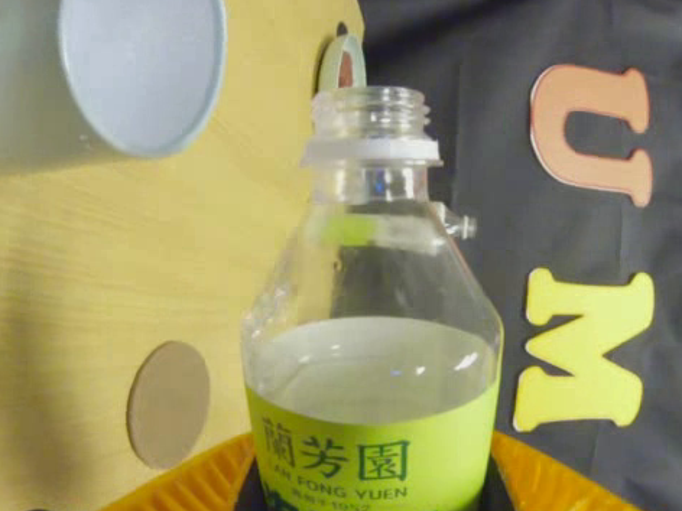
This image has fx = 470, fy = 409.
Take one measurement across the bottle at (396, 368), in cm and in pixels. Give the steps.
Physical span ≈ 5.5 cm
Opposite edges: (244, 368), (499, 368)
Span in pixels = 499 - 244 = 255 px
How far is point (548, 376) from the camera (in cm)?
79.4
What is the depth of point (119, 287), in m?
0.272
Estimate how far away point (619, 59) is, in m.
0.816
